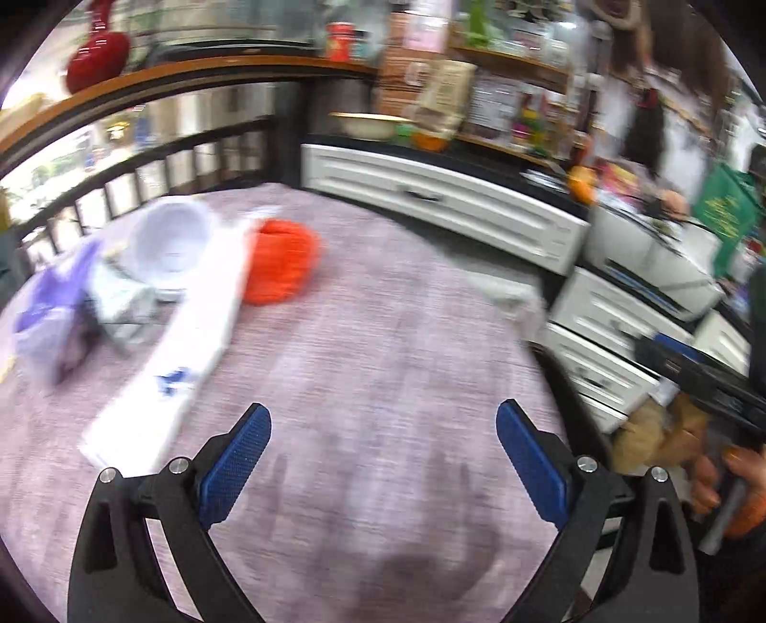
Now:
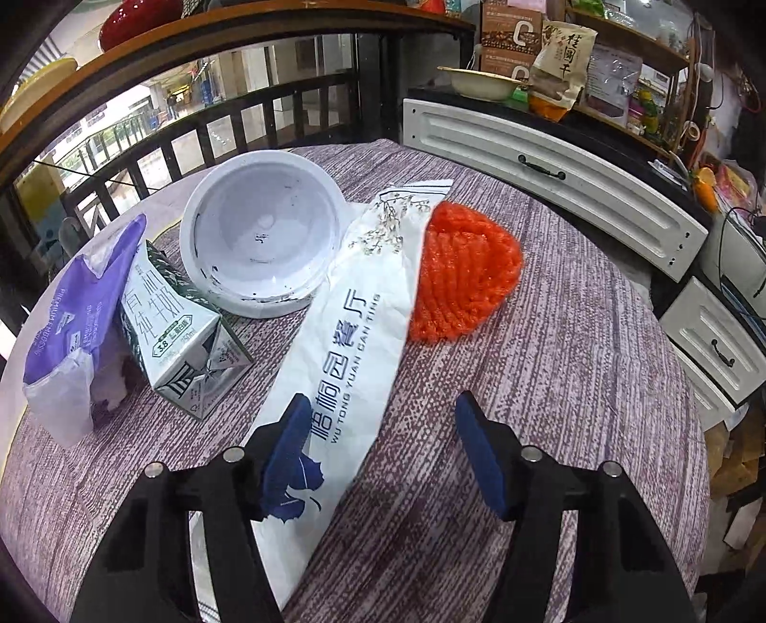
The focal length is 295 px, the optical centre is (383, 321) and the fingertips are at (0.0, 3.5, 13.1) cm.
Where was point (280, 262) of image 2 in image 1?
[187, 271]
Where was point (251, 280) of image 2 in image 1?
[167, 280]
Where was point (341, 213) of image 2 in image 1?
[214, 234]
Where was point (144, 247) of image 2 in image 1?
[100, 258]
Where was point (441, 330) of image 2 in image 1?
[266, 295]
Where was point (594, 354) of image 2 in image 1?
[388, 305]
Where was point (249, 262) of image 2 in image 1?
[167, 271]
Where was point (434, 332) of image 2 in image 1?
[263, 297]
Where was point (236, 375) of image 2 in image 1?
[152, 332]
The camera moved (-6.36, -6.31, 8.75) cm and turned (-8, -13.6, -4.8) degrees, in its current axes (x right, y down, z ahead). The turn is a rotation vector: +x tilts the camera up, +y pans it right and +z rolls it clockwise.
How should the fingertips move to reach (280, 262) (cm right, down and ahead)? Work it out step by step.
Same point in image 1: (187, 271)
Lens distortion: too large to triangulate
Depth ≈ 18.2 cm
Right of the camera ≈ -6.8 cm
Down from the camera ≈ -3.9 cm
Offset = (right, down, depth) − fingertips = (-6.8, -3.9, 18.2) − (0.0, 3.5, 13.1) = (-6.8, -7.4, 5.1) cm
Would the fingertips close on that exact spot? no
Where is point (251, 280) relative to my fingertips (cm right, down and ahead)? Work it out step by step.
Same point in image 1: (167, 280)
Lens distortion: too large to triangulate
Depth ≈ 16.8 cm
Right of the camera ≈ -8.2 cm
Down from the camera ≈ -2.6 cm
Offset = (right, down, depth) − fingertips = (-8.2, -2.6, 16.8) − (0.0, 3.5, 13.1) = (-8.2, -6.1, 3.7) cm
Would the fingertips close on that exact spot? no
